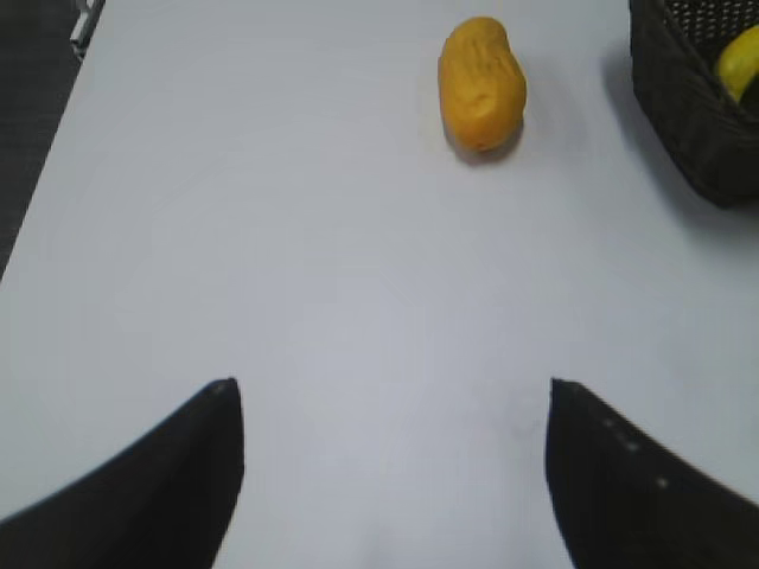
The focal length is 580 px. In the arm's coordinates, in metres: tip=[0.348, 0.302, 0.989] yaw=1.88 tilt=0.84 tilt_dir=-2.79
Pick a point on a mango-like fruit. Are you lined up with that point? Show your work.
Mango-like fruit: pixel (480, 77)
Going straight down, the gripper lands at: (404, 519)
Gap right in the picture ≈ 0.057 m
Gap up in the picture ≈ 0.288 m
Picture right, in the arm's axes = (cos(yaw), sin(yaw)) = (cos(1.88), sin(1.88)) = (-0.304, 0.953)
Picture up, in the arm's axes = (-sin(yaw), cos(yaw)) = (-0.953, -0.304)
Move = gap right × picture right + gap up × picture up = 0.057 × (-0.304, 0.953) + 0.288 × (-0.953, -0.304) = (-0.292, -0.033) m
Goal = tip + move = (0.348, 0.302) + (-0.292, -0.033) = (0.056, 0.269) m
Distance to move = √((-0.292)² + (-0.033)²) = 0.294 m
Lined up (within 0.02 m)? 0.294 ≥ 0.02, so no
